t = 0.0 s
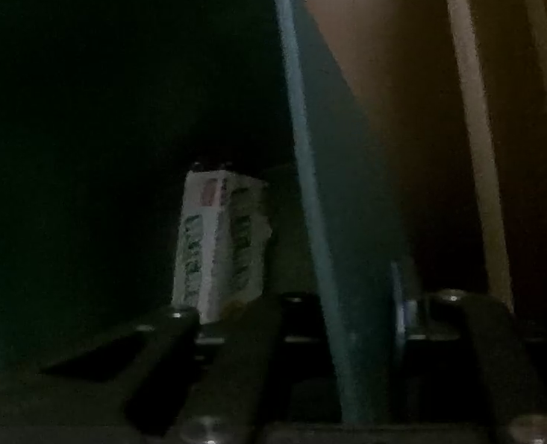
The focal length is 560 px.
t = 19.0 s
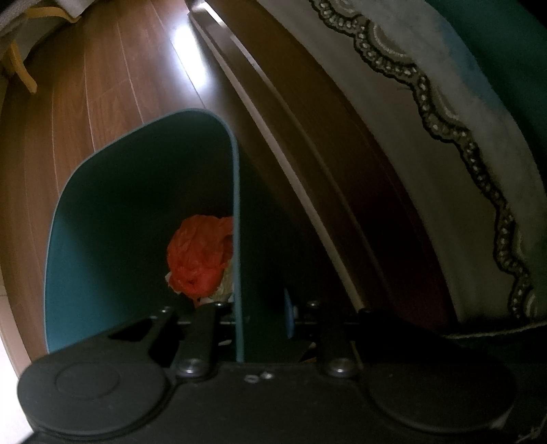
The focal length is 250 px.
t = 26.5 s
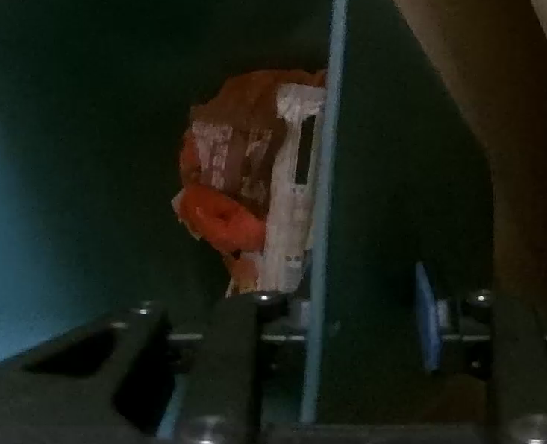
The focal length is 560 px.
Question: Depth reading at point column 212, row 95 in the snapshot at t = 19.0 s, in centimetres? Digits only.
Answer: 39.5

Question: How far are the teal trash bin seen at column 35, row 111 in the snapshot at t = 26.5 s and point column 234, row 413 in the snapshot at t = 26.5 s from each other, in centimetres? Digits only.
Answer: 19.4

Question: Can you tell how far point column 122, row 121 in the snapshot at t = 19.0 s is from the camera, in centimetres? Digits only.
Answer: 39.0

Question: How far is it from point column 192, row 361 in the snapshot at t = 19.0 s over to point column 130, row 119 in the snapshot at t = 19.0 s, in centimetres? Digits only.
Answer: 49.1

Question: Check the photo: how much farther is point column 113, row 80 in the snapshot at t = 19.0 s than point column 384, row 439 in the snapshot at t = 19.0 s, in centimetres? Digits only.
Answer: 37.6

